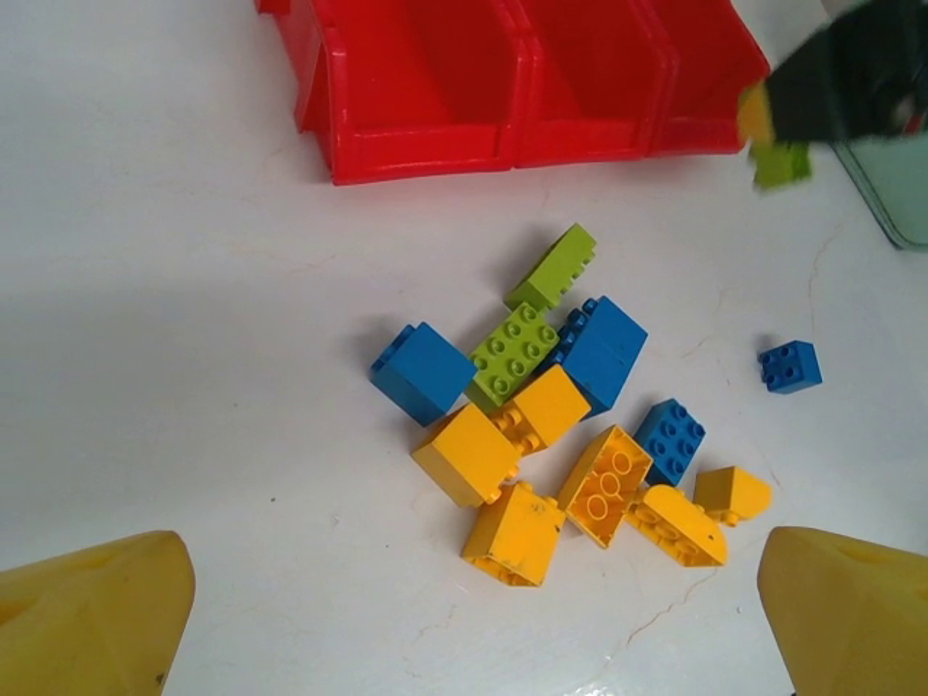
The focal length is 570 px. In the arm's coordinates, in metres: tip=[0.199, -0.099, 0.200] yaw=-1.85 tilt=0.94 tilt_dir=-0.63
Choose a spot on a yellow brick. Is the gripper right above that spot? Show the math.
Yellow brick: at (511, 544)
Where the gripper would land: (293, 581)
Error right in the image ≈ 0.094 m
Error up in the image ≈ 0.017 m
Image right, in the arm's axes = (cos(yaw), sin(yaw)) = (cos(-1.85), sin(-1.85)) = (-0.276, -0.961)
Image up, in the arm's axes = (-sin(yaw), cos(yaw)) = (0.961, -0.276)
Move = error right × image right + error up × image up = 0.094 × (-0.276, -0.961) + 0.017 × (0.961, -0.276) = (-0.010, -0.095) m
Goal = tip + move = (0.199, -0.099) + (-0.010, -0.095) = (0.189, -0.194) m
Length of the move = √((-0.010)² + (-0.095)²) = 0.096 m
Lined up (within 0.02 m)? 0.096 ≥ 0.02, so no
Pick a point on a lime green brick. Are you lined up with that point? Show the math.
Lime green brick: at (780, 166)
Where the gripper would land: (293, 581)
Error right in the image ≈ 0.232 m
Error up in the image ≈ 0.221 m
Image right, in the arm's axes = (cos(yaw), sin(yaw)) = (cos(-1.85), sin(-1.85)) = (-0.276, -0.961)
Image up, in the arm's axes = (-sin(yaw), cos(yaw)) = (0.961, -0.276)
Move = error right × image right + error up × image up = 0.232 × (-0.276, -0.961) + 0.221 × (0.961, -0.276) = (0.148, -0.284) m
Goal = tip + move = (0.199, -0.099) + (0.148, -0.284) = (0.347, -0.383) m
Length of the move = √(0.148² + (-0.284)²) = 0.320 m
Lined up (within 0.02 m)? 0.320 ≥ 0.02, so no
